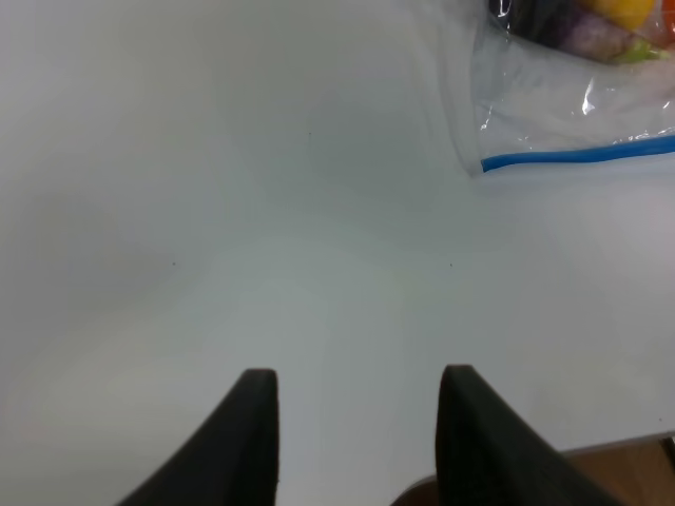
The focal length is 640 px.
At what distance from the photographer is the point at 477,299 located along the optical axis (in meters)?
0.424

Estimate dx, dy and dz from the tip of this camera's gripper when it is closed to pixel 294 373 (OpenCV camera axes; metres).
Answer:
(-0.032, 0.040, 0.258)

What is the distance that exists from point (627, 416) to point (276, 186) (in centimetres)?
27.4

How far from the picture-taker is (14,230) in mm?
423

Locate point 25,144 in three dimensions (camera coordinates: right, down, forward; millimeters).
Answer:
(-229, -81, 465)

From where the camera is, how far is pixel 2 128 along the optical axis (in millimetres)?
473

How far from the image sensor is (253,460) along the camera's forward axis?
0.314ft

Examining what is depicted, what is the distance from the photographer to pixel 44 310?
0.392 meters

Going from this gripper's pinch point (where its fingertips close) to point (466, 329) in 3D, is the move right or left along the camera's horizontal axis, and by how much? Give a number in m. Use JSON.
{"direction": "right", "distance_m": 0.076}

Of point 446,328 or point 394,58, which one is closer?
point 446,328

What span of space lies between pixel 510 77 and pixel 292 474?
386mm

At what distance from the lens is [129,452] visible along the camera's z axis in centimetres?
34.7

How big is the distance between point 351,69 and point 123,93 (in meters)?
0.186

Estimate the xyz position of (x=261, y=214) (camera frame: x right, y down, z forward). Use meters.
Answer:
(-0.058, -0.030, 0.449)

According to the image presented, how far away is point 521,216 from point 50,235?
0.326 meters

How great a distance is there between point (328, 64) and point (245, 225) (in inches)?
7.28

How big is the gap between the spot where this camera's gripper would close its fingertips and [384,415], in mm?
257

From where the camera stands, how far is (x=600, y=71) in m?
0.574

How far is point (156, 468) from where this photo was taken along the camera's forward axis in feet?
1.128

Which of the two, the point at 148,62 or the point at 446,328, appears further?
the point at 148,62

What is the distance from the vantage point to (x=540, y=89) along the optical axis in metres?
0.553

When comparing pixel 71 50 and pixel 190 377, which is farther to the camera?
pixel 71 50

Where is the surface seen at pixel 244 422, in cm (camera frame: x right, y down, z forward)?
(-1.5, 2.5, 9.8)

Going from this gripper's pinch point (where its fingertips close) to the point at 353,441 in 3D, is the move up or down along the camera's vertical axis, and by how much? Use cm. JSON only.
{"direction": "down", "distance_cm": 7.4}

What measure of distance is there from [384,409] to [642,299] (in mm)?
198
